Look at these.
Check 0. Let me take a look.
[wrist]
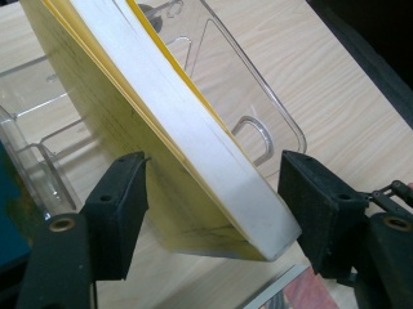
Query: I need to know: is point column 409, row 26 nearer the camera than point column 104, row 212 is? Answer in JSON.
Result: {"value": false}
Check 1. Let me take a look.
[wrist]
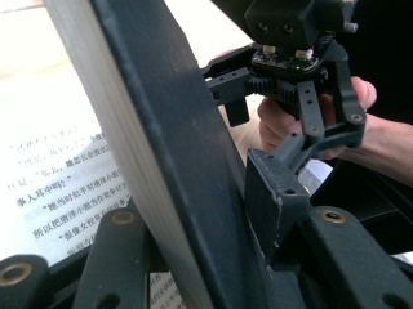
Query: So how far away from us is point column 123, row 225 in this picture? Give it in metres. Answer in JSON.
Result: {"value_m": 0.070}
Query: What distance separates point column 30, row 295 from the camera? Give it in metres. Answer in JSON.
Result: {"value_m": 0.049}
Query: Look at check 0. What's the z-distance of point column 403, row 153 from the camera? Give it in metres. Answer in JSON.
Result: {"value_m": 0.405}
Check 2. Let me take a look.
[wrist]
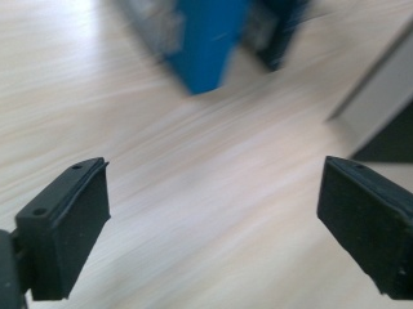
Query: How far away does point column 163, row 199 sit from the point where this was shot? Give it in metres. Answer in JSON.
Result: {"value_m": 0.166}
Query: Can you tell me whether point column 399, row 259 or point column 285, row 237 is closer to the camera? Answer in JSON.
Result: {"value": "point column 399, row 259"}
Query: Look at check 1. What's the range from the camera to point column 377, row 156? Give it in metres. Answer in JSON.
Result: {"value_m": 0.298}
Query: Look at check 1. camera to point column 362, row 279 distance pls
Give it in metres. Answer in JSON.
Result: {"value_m": 0.052}
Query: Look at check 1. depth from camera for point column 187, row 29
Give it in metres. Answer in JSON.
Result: {"value_m": 0.368}
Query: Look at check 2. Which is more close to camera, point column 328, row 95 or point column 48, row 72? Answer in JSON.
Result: {"value": "point column 48, row 72"}
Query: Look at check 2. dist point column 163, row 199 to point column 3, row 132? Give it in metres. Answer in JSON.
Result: {"value_m": 0.106}
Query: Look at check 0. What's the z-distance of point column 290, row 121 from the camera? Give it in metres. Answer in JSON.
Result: {"value_m": 0.192}
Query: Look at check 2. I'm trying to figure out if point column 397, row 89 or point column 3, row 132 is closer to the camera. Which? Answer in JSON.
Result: {"value": "point column 3, row 132"}
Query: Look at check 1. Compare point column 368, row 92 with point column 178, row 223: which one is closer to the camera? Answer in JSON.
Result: {"value": "point column 178, row 223"}
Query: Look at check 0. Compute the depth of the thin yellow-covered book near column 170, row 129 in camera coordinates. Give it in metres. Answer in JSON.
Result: {"value_m": 0.088}
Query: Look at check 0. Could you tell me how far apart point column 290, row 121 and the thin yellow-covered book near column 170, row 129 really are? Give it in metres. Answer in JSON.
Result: {"value_m": 0.124}
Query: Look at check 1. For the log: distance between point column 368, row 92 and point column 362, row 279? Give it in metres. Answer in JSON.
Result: {"value_m": 0.203}
